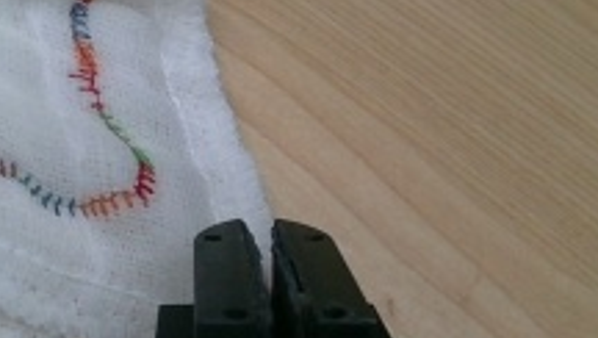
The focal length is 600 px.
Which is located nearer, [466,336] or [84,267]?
[84,267]

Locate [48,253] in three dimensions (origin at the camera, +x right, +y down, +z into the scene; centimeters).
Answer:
(-4.0, 1.3, 9.1)

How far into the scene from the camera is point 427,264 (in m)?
0.137

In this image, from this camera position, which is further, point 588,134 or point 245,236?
point 588,134

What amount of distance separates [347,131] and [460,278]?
4.3cm

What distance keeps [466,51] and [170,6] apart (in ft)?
0.266

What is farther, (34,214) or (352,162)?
(352,162)

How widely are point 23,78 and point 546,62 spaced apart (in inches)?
5.47

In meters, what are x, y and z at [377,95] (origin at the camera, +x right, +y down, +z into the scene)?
(0.019, -0.018, 0.158)

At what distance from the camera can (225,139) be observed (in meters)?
0.122

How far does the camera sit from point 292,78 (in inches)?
6.05

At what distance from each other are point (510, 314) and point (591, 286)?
2.3 centimetres

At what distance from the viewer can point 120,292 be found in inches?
3.64

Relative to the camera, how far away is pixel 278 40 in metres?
0.159

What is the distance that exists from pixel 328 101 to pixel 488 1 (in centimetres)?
6.6

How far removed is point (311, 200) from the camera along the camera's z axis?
0.137 meters

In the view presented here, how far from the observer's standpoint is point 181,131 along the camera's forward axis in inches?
4.75

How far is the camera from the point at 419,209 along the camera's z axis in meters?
0.144

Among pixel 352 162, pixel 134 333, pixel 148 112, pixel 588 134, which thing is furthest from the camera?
pixel 588 134

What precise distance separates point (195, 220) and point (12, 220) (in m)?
0.031

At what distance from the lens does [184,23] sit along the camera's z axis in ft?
0.468

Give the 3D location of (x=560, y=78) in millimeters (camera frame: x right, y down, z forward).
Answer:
(70, -24, 178)

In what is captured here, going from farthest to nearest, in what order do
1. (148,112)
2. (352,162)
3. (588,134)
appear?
(588,134), (352,162), (148,112)
